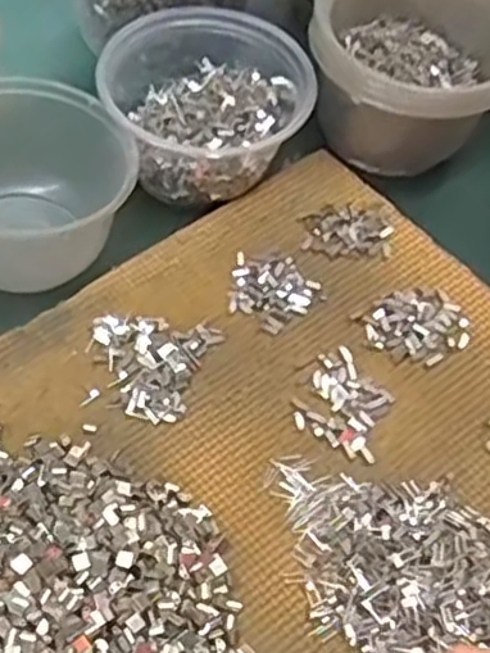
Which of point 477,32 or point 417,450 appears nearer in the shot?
point 417,450

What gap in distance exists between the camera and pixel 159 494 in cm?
35.6

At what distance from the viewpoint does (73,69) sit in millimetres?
554

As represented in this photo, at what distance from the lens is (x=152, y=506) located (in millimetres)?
349

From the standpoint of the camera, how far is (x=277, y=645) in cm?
32.5

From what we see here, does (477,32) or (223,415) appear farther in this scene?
(477,32)

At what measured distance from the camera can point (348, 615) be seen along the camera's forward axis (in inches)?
13.02

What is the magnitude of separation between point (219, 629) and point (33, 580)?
80 millimetres

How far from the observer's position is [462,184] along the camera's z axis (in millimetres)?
579

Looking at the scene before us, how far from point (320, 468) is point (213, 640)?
0.330 ft

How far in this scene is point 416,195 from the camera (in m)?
0.584

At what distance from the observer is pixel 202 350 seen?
0.415m

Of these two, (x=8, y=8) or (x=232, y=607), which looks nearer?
(x=232, y=607)

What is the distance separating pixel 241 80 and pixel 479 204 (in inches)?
7.21

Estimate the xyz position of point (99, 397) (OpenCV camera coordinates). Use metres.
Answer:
(-0.071, 0.034, 0.390)

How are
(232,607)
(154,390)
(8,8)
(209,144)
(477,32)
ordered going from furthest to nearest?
(8,8) → (477,32) → (209,144) → (154,390) → (232,607)

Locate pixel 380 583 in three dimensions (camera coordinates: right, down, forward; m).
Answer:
(0.058, 0.110, 0.342)

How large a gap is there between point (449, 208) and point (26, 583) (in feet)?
1.296

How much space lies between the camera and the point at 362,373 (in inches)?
16.38

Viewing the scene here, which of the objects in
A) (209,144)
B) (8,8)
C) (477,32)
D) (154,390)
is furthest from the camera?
(8,8)

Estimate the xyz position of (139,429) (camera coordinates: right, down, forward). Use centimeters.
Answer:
(-5.0, 4.9, 38.1)

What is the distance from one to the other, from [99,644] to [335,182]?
305 millimetres

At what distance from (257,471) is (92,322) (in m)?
0.116
